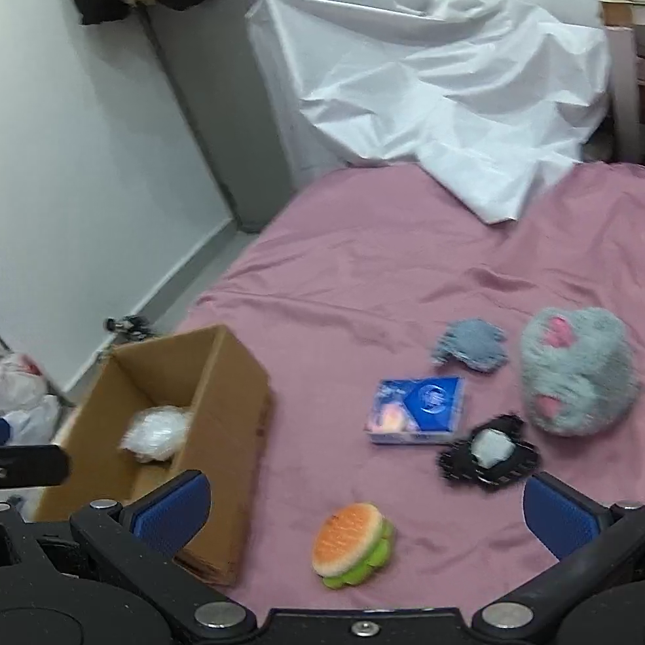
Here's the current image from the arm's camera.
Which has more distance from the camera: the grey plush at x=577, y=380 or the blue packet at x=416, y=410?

blue packet

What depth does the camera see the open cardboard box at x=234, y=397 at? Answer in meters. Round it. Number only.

0.38

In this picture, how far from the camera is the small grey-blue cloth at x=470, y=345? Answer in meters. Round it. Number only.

0.39

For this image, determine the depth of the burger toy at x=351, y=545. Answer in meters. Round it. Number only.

0.30

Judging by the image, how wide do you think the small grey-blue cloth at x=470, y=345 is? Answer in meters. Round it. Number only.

0.06

